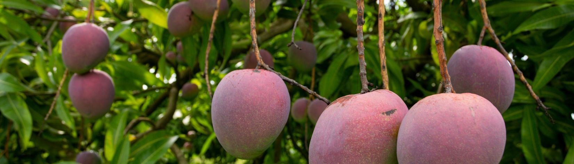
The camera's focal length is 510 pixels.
the brown branch near (54, 100) ↔ the red blushed mango near (249, 111) distance: 56.3 centimeters
depth reading for the green leaf near (114, 134): 122.6 centimeters
depth to the red blushed mango near (249, 111): 58.3 centimeters
farther object (the brown branch near (54, 100) | the spot at (244, 120)): the brown branch near (54, 100)
viewer distance to the spot at (441, 106): 49.5 centimeters
